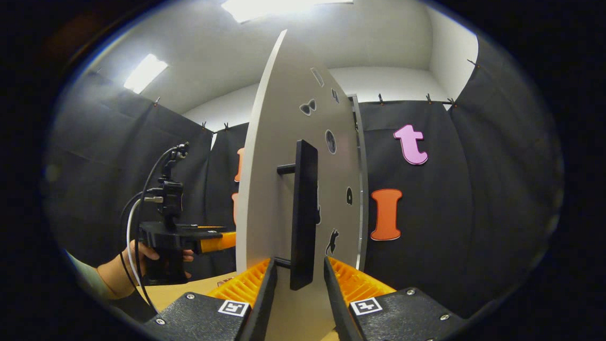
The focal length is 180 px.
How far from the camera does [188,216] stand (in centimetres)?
68.4

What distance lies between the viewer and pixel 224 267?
603mm

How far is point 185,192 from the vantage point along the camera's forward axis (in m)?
0.711

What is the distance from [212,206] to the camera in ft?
2.271

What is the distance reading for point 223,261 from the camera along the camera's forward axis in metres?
0.613

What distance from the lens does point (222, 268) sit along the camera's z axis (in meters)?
0.602

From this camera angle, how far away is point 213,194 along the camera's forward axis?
713 millimetres

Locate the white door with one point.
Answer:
[275,198]
